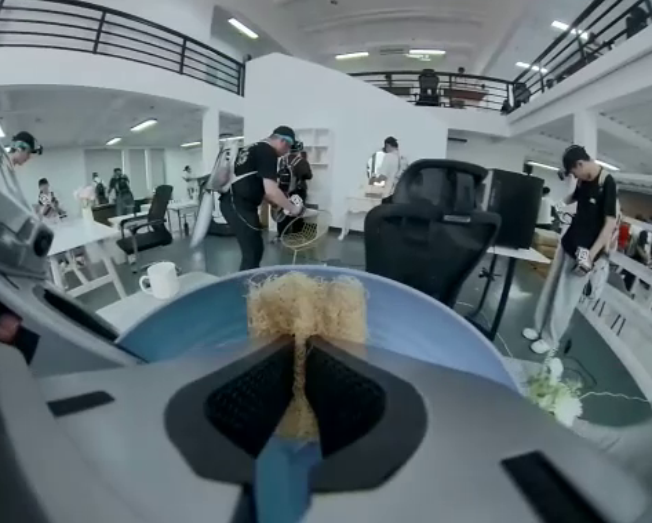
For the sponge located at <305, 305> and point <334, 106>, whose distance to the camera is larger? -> point <334, 106>
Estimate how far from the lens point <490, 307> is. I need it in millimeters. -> about 1766 millimeters
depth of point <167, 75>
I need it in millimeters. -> about 1749 millimeters
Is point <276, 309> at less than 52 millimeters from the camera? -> no
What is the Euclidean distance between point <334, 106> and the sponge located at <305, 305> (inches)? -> about 141.3 inches
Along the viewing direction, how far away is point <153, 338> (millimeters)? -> about 87 millimeters
